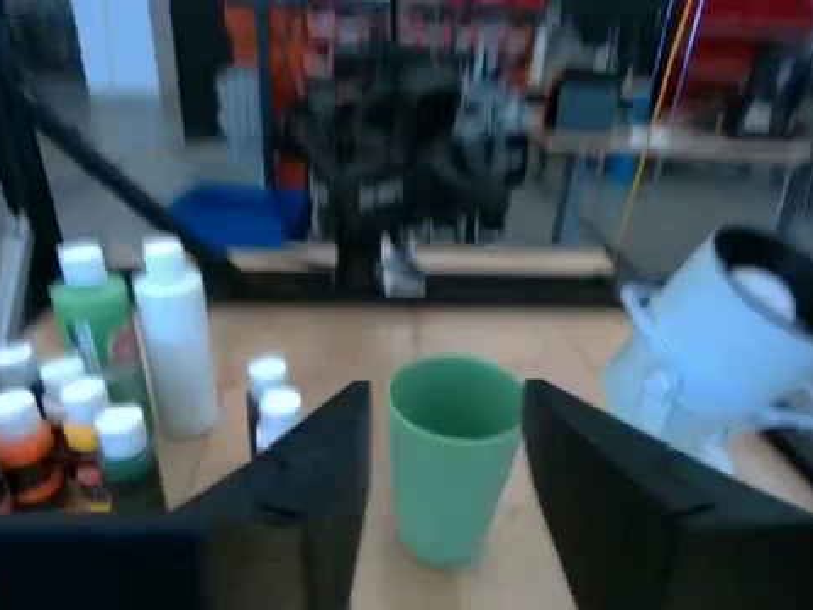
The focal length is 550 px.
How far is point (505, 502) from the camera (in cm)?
41.3
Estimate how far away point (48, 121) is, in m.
0.556
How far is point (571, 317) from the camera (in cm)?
67.4
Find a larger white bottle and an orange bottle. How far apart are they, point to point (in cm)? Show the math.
Larger white bottle: pixel (170, 288), depth: about 40.3 cm
Orange bottle: pixel (22, 438), depth: about 33.9 cm
Gap across the image: about 11.5 cm
Depth gap = 40.3 - 33.9 = 6.4 cm
Straight-line distance = sqrt(gap across the image^2 + depth gap^2) = sqrt(11.5^2 + 6.4^2) = 13.2 cm
